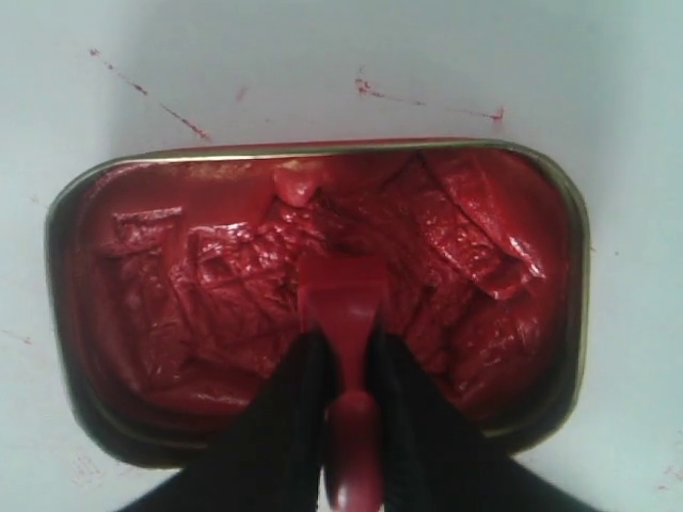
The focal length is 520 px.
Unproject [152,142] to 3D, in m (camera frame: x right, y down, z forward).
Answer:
(-0.054, -0.026, 0.150)

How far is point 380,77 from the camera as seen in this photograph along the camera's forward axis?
145 mm

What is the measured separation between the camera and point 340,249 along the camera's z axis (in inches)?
5.70

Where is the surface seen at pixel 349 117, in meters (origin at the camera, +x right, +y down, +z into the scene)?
(0.003, -0.032, 0.147)

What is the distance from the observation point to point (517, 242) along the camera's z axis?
5.59 inches

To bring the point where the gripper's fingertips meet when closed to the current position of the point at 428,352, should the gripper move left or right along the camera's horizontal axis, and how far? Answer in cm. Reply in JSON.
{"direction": "right", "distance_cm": 2.3}

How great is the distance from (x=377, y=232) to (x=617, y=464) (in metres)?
0.106

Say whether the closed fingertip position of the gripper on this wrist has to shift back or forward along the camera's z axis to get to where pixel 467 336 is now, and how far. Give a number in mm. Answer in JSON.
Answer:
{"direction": "forward", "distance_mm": 28}

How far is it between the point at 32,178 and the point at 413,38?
11.6cm

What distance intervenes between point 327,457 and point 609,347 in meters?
0.101

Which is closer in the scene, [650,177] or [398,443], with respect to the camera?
[398,443]

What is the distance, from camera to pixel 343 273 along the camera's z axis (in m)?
0.117

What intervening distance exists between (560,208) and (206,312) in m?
0.102

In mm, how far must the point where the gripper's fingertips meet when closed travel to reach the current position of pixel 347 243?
38

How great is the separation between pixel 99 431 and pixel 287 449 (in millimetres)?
99

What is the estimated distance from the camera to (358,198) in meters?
0.141

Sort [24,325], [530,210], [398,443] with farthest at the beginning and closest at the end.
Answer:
[24,325] > [530,210] > [398,443]

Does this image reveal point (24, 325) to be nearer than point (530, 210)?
No

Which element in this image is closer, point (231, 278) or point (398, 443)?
point (398, 443)

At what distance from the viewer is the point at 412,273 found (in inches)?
5.74

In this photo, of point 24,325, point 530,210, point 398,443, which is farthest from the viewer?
point 24,325

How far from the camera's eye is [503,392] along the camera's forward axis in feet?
0.481

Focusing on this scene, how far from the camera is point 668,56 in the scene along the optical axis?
0.465 ft

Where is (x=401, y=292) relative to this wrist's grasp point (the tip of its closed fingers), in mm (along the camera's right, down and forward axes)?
(16, -15, 27)

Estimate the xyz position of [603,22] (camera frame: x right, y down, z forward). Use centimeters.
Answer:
(7.0, -5.6, 14.1)

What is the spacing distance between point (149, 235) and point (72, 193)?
0.021m

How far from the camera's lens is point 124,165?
0.447 ft
